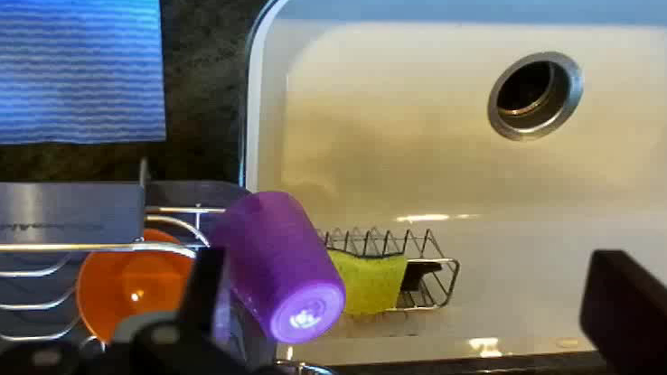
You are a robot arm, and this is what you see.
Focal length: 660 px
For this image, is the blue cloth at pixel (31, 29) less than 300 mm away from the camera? no
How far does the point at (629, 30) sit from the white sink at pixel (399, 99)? approx 26.5 cm
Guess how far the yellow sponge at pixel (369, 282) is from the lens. Depth: 67.4 cm.
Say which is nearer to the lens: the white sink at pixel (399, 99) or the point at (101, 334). That would be the point at (101, 334).
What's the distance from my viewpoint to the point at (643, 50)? About 79.1 cm from the camera.
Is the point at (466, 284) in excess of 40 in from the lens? no
